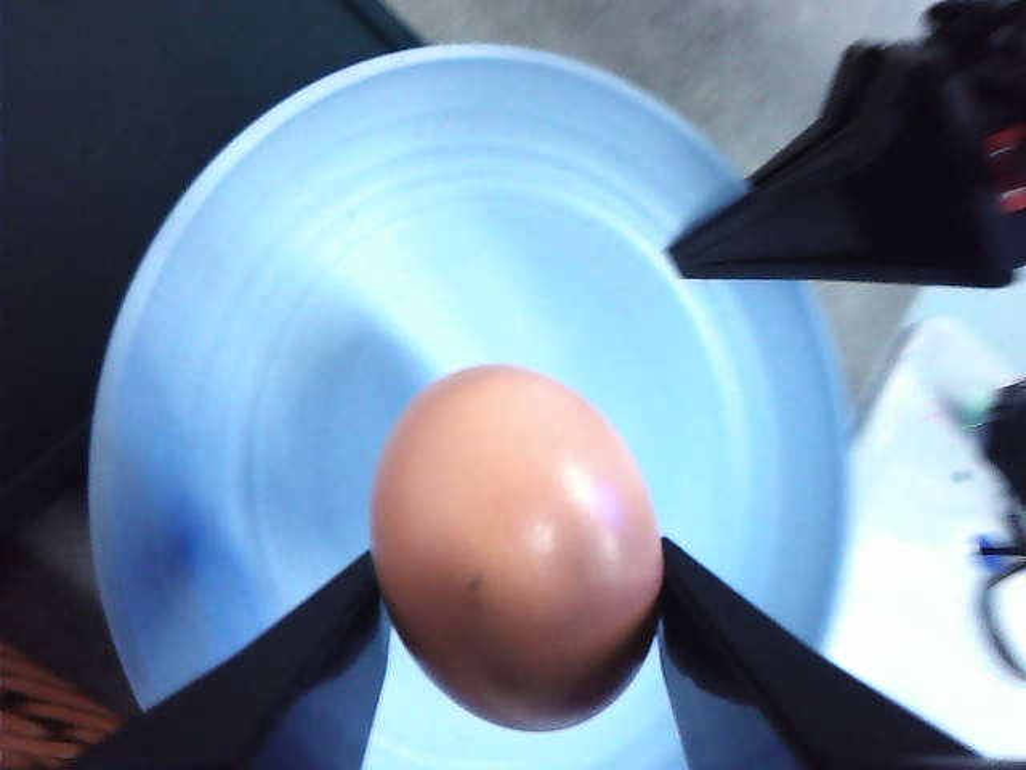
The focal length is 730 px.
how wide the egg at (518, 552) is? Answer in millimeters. The egg at (518, 552): about 39mm.
